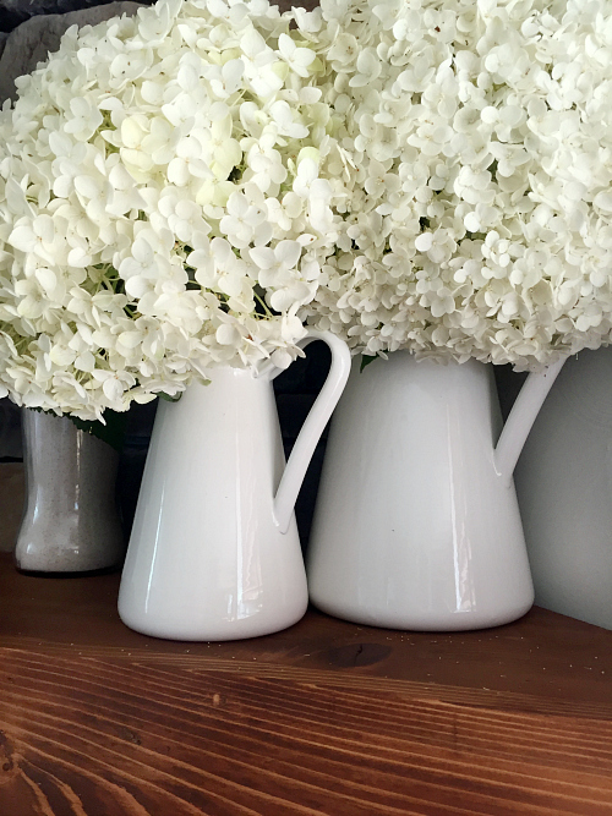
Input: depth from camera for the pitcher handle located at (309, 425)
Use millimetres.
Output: The depth is 794 millimetres.
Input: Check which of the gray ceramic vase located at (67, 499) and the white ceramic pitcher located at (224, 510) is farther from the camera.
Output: My answer is the gray ceramic vase.
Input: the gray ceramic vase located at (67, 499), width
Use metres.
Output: Roughly 0.071 metres.
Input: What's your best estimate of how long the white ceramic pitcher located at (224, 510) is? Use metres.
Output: I'd say 0.225 metres.
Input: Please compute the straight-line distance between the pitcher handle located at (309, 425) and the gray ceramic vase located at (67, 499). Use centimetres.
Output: Estimated: 24.9 centimetres.
